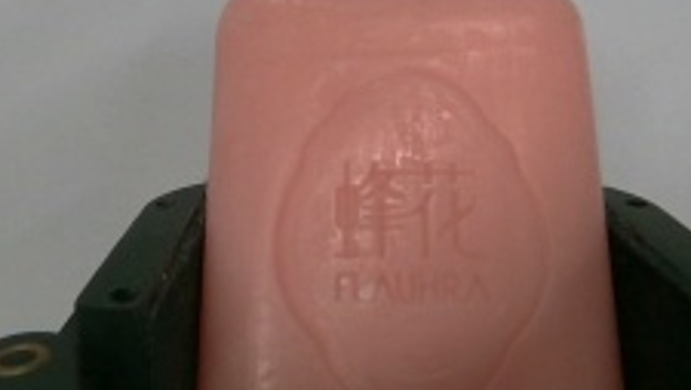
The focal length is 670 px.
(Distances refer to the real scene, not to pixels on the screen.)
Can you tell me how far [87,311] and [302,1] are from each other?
4.7 centimetres

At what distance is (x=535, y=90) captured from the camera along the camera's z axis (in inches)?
3.35

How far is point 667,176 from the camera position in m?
0.130

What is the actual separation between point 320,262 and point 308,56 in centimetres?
2.6

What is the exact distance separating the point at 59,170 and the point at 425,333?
8.6 centimetres

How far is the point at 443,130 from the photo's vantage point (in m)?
0.082

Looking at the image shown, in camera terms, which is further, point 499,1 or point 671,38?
point 671,38

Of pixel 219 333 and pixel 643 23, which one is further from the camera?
pixel 643 23

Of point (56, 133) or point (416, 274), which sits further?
point (56, 133)

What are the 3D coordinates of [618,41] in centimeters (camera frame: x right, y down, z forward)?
(5.6, -3.1, 13.8)

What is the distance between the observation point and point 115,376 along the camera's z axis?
6.9 cm

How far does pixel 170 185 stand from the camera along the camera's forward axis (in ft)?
0.420

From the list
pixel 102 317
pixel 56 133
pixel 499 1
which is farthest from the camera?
pixel 56 133

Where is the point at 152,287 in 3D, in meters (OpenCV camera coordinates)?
(-0.021, 0.010, 0.071)

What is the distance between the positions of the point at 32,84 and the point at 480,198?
99mm

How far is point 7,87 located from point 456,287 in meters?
0.104

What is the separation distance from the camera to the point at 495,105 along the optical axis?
0.084 metres

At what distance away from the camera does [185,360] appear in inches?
3.10

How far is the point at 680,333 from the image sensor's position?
0.240ft

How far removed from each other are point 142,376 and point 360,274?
27 mm

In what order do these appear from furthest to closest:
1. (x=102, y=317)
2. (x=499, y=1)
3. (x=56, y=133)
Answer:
(x=56, y=133), (x=499, y=1), (x=102, y=317)

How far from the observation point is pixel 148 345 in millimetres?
68

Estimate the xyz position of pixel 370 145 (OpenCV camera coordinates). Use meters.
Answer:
(0.003, -0.006, 0.082)
